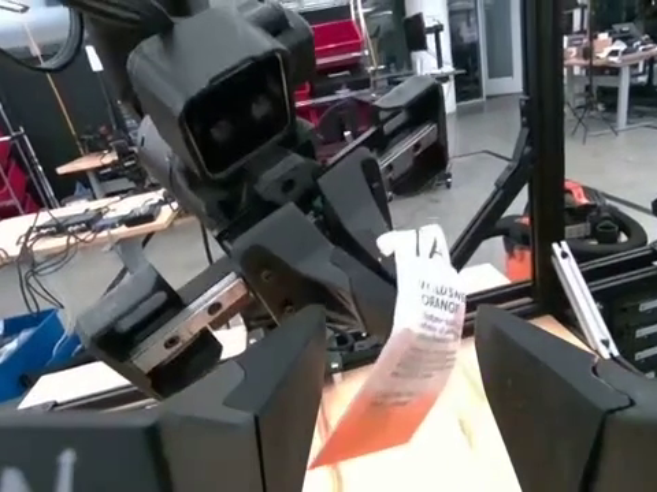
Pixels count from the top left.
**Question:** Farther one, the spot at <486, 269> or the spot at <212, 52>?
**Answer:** the spot at <486, 269>

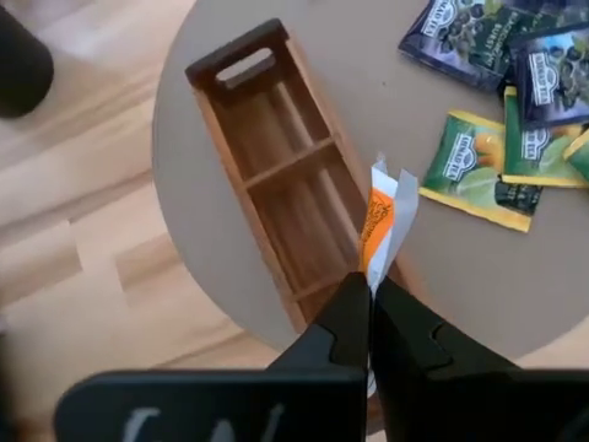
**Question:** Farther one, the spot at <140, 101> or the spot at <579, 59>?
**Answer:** the spot at <140, 101>

